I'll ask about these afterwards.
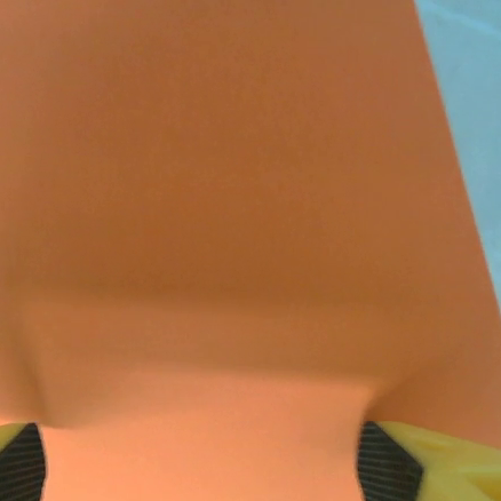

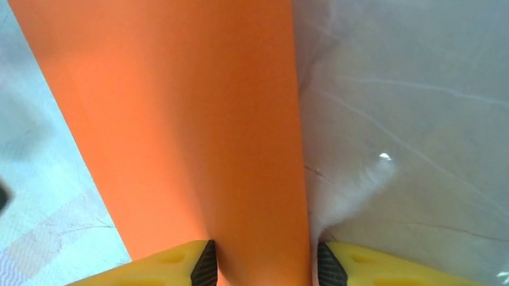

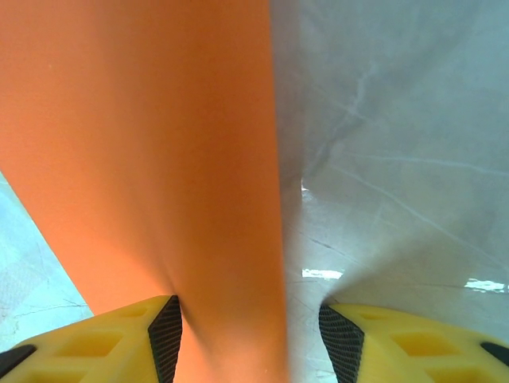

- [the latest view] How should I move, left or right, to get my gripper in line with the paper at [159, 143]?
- left
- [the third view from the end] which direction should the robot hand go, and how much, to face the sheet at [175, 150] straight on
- left by 0.004 m / up by 0.059 m
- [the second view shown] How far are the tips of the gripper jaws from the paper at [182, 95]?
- about 0.050 m
